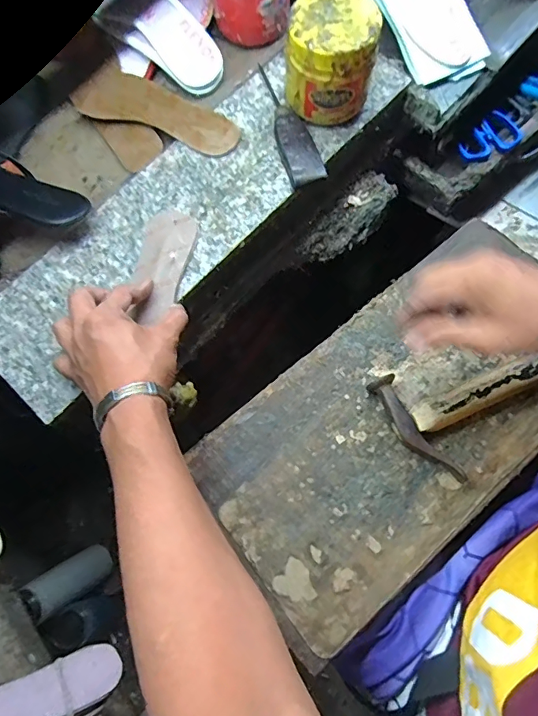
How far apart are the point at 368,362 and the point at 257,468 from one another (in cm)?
17.6

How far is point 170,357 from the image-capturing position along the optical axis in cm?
40.8

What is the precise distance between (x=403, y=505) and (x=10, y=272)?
1.630 feet

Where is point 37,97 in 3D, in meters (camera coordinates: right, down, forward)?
(-0.303, -0.343, 0.603)

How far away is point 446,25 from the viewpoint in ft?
1.838

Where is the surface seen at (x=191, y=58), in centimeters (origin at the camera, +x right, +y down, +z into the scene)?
(-9.5, -36.9, 56.5)

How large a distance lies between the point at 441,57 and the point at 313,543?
0.582 meters

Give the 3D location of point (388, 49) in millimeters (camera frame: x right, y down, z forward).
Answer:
(155, -402, 597)

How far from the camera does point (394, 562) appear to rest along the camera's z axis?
45.5 cm

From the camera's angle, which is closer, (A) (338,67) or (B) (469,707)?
(B) (469,707)

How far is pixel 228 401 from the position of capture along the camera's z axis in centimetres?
103.9

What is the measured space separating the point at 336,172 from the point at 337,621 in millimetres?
506

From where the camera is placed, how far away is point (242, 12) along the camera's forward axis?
1.840ft

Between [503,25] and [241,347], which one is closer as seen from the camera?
[503,25]

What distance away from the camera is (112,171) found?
0.554 metres

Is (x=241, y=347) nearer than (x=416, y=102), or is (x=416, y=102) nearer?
(x=416, y=102)

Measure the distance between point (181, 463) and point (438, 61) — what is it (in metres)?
0.553

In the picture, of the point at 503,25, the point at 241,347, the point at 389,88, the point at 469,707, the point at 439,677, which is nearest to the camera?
the point at 469,707

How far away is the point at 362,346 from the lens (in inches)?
21.32

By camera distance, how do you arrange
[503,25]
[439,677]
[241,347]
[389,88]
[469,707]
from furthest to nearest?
[241,347] → [503,25] → [389,88] → [439,677] → [469,707]

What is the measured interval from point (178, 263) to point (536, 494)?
45.0 cm

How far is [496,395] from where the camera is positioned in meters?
0.480

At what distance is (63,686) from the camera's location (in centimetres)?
47.0
